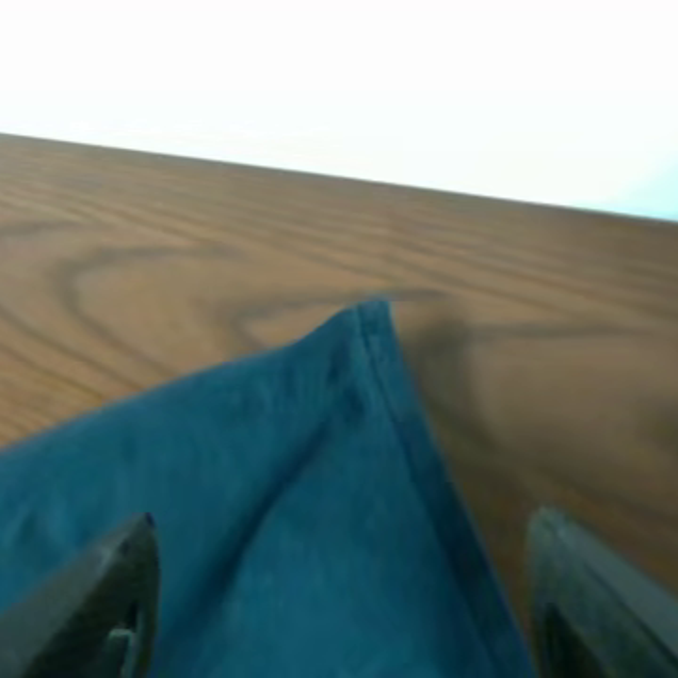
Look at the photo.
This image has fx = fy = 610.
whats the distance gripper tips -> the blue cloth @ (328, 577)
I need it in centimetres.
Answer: 14.0 cm in a straight line.
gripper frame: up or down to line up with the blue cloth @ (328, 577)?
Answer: You'd move down.
